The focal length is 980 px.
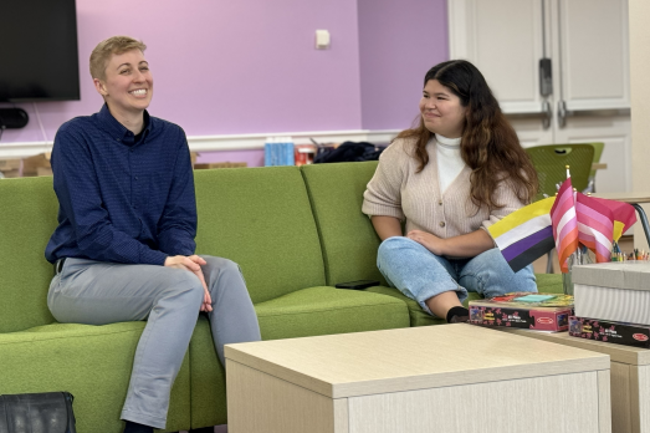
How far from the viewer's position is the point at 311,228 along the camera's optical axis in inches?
129

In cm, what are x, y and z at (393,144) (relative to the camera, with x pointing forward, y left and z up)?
(328, -23, 24)

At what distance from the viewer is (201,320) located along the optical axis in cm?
265

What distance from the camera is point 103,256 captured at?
2689 millimetres

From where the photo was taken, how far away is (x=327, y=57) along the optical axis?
21.1 feet

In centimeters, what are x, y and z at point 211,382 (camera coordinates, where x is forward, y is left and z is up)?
(263, 30, -45)

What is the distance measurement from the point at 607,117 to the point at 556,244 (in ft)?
18.4

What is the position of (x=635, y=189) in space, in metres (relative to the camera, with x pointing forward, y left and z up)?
(4.24, -1.35, 0.12)

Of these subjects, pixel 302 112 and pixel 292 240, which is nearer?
pixel 292 240

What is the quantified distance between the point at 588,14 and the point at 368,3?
1.73m

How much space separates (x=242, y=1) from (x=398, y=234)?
338 cm

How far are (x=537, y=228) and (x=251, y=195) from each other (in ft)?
4.00

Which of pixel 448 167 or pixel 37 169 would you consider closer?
pixel 448 167

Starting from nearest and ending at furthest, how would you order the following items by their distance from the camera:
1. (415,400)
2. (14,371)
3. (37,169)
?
(415,400)
(14,371)
(37,169)

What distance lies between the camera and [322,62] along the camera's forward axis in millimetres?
6409

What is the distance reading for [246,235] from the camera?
3177 millimetres

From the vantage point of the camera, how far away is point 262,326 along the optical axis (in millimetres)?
2688

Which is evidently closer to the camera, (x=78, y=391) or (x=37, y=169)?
(x=78, y=391)

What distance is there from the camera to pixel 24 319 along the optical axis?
111 inches

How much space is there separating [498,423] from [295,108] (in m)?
4.86

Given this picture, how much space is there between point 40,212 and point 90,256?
0.31 meters

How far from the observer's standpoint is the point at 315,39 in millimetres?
6386

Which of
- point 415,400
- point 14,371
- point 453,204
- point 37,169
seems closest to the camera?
point 415,400
